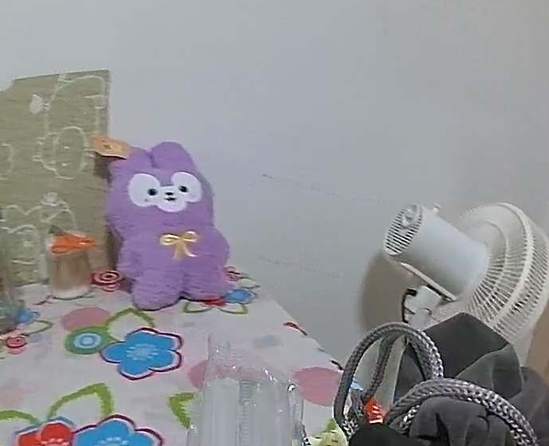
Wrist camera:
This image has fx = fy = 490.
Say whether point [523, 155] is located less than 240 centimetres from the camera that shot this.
Yes.
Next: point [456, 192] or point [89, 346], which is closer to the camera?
Point [89, 346] is the nearer one.
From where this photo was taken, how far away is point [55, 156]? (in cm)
Depth: 60.0 centimetres.
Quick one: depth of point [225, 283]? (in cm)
Looks like 59.5 centimetres.
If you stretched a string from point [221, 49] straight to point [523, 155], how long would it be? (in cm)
Roughly 70.6 centimetres in a straight line.
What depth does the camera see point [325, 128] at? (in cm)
It's about 77.3 centimetres away.
